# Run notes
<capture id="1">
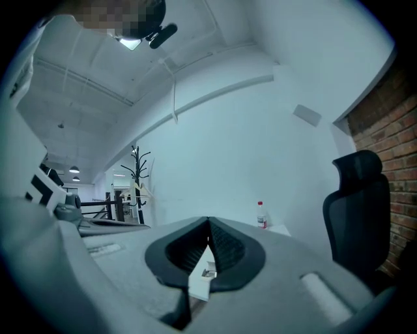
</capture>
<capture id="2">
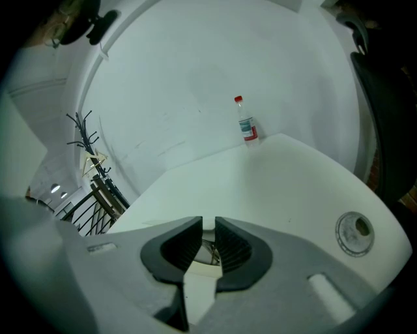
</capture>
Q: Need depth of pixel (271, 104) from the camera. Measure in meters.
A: approximately 0.40 meters
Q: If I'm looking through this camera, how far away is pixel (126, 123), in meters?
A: approximately 0.66 meters
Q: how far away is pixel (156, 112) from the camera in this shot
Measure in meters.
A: approximately 0.56 meters
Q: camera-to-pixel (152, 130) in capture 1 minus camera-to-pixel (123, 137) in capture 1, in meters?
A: approximately -0.56 meters
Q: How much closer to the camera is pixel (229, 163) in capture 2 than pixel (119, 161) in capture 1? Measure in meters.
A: 2.58 meters
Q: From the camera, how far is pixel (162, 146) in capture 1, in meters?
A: approximately 1.33 meters
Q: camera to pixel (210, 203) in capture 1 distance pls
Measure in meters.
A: approximately 0.90 meters
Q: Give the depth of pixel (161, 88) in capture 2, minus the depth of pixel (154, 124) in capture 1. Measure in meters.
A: -0.95 meters
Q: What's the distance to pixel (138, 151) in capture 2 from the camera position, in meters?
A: approximately 0.75 meters
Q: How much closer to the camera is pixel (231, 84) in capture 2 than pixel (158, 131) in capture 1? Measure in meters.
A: 1.04 meters
